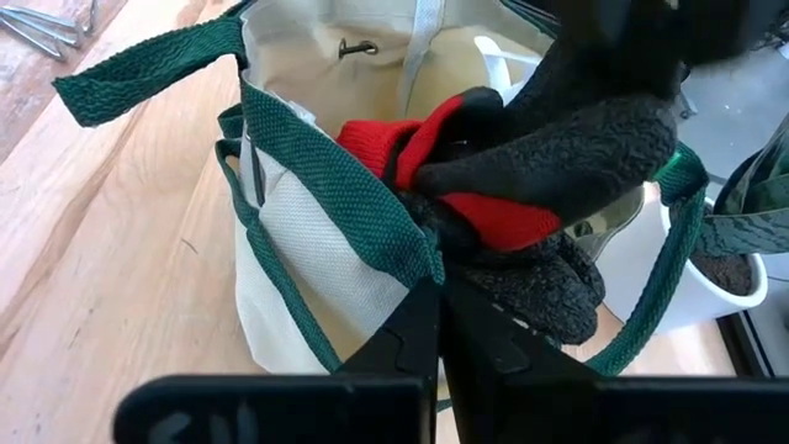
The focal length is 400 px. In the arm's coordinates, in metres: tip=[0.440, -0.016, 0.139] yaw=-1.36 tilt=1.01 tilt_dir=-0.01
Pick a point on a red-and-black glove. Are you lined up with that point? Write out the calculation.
Red-and-black glove: at (518, 197)
Going straight down, the gripper lands at: (434, 293)
Gap right in the picture ≈ 0.012 m
Gap up in the picture ≈ 0.017 m
Picture right, in the arm's axes = (cos(yaw), sin(yaw)) = (cos(-1.36), sin(-1.36)) = (0.209, -0.978)
Picture up, in the arm's axes = (-sin(yaw), cos(yaw)) = (0.978, 0.209)
Move = gap right * picture right + gap up * picture up = 0.012 * (0.209, -0.978) + 0.017 * (0.978, 0.209) = (0.019, -0.008) m
Target = tip + move = (0.440, -0.016) + (0.019, -0.008) = (0.459, -0.024) m
Distance to move = sqrt(0.019^2 + (-0.008)^2) = 0.021 m
Lined up (within 0.02 m)? 0.021 >= 0.02, so no
